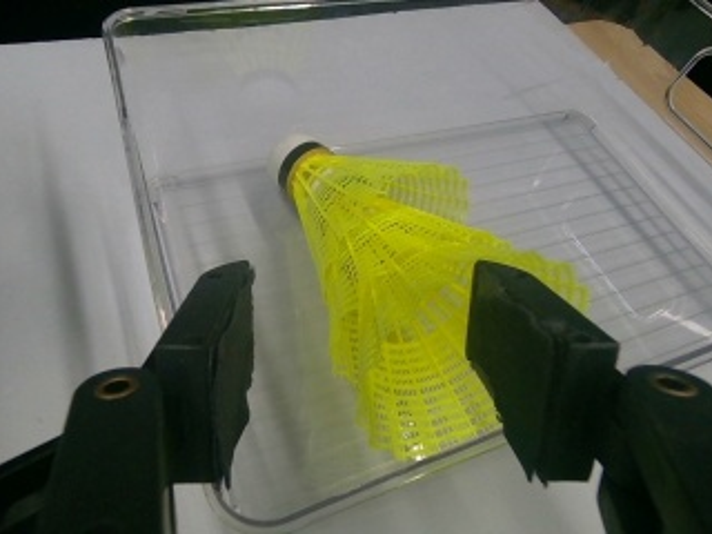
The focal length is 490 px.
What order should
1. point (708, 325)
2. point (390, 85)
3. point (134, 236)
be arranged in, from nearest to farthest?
1. point (134, 236)
2. point (708, 325)
3. point (390, 85)

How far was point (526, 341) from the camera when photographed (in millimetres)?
80

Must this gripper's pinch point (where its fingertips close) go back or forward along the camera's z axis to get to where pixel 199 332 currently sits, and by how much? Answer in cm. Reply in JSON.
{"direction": "back", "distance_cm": 4.0}

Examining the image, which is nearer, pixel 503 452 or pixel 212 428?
pixel 212 428

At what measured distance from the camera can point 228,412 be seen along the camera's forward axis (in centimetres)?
7.7

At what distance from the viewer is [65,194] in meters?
0.196

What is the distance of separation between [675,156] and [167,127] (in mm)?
286

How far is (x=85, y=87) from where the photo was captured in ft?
0.762

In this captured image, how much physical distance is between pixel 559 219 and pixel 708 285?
7.4cm

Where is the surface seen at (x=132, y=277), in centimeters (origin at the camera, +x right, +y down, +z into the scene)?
(-8.7, 0.4, 18.3)

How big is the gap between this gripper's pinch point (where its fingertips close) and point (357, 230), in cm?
5.0

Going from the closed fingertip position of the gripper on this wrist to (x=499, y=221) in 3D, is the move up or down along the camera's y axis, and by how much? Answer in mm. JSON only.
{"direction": "up", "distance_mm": 29}

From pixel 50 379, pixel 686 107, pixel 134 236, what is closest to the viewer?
pixel 50 379

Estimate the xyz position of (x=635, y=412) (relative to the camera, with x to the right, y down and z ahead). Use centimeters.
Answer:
(3.6, 1.9, 6.5)

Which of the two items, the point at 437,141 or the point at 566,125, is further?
the point at 566,125

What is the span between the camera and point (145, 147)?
0.721ft

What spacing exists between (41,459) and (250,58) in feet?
0.846

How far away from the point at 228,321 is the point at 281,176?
125mm

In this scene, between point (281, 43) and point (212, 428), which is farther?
point (281, 43)

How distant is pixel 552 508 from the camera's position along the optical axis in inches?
6.66

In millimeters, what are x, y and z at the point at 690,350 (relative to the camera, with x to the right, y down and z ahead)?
(143, 36, 218)

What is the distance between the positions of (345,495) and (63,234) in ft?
0.481

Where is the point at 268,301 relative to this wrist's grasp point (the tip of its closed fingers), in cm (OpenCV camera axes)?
(-3.5, 0.7, 7.7)

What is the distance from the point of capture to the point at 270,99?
256 millimetres

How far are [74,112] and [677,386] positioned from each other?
253 mm

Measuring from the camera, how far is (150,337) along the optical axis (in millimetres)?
171

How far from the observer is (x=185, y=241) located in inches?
7.73
